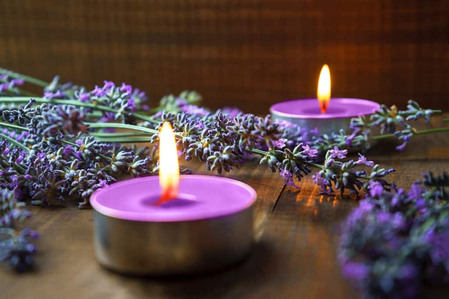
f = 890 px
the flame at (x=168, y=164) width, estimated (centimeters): 0.5
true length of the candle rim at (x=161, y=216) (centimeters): 3.8
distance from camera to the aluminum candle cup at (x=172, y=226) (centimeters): 20.1
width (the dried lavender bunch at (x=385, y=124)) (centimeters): 1.5
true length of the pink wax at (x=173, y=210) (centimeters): 4.2
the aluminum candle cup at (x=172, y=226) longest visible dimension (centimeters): 3.7
